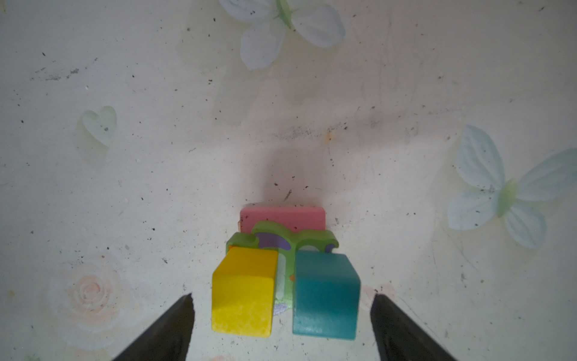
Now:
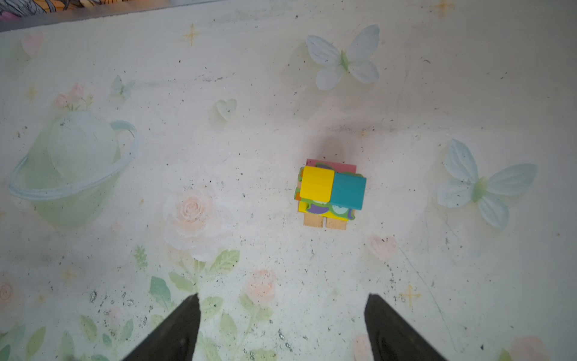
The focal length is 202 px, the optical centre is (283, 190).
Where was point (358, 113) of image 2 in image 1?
[319, 103]
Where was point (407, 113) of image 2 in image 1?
[396, 92]
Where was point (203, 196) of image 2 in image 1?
[103, 271]
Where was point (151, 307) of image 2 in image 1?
out of view
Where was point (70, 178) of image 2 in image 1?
out of view
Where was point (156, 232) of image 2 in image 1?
[49, 332]
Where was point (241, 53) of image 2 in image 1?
[100, 17]
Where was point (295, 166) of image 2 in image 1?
[233, 205]
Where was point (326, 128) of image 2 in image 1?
[272, 136]
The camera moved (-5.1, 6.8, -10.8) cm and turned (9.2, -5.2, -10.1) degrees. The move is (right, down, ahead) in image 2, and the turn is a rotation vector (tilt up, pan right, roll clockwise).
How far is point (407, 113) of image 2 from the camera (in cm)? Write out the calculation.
Same point in image 1: (396, 92)
Lens distortion: small, but non-square pixels can throw off triangulation
Depth: about 27.7 cm
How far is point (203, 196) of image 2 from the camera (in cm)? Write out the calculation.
Same point in image 1: (103, 271)
Lens distortion: small, but non-square pixels can throw off triangulation
Depth: about 31.4 cm
